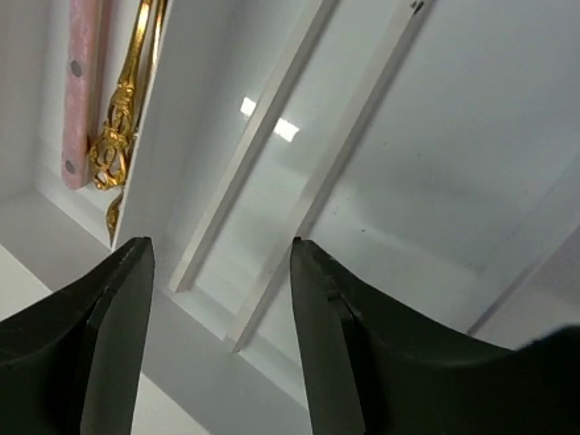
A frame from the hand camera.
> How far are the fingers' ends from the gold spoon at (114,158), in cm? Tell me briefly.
7.7 centimeters, roughly.
